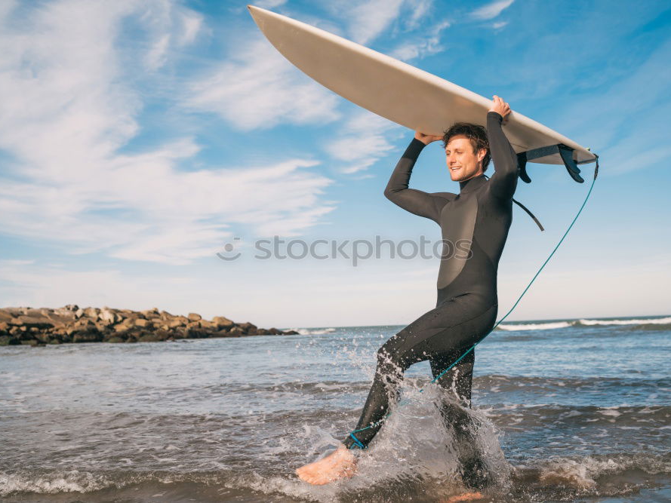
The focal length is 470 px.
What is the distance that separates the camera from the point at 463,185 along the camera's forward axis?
9.31ft

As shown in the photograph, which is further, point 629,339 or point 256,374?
point 629,339

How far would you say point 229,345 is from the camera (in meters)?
19.9

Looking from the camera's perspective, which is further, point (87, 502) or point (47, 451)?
point (47, 451)

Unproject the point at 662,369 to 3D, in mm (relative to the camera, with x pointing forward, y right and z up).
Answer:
(7888, 5564, -2016)

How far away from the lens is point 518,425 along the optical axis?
15.2ft

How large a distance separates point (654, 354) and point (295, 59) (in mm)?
11411

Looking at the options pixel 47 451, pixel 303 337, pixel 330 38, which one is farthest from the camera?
pixel 303 337

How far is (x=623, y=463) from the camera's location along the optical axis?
3.26m

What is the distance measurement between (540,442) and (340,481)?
2102mm

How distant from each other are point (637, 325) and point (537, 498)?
26.8 m

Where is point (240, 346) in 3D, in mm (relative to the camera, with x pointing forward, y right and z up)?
(18590, -3740, -3748)

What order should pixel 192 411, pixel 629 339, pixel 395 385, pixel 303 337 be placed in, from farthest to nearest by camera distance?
pixel 303 337 → pixel 629 339 → pixel 192 411 → pixel 395 385

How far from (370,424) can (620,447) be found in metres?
2.50

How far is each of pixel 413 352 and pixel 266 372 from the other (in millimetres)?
6947

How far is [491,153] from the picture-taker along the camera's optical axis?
7.88 feet

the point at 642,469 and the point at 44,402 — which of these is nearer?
the point at 642,469

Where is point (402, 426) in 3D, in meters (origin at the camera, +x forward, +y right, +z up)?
(3.13, 0.45, -1.17)

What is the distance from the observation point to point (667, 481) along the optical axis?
9.59ft

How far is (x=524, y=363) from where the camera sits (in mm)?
10026

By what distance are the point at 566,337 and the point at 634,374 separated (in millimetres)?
12609

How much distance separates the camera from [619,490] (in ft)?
9.19

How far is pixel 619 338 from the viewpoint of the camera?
17.1 meters
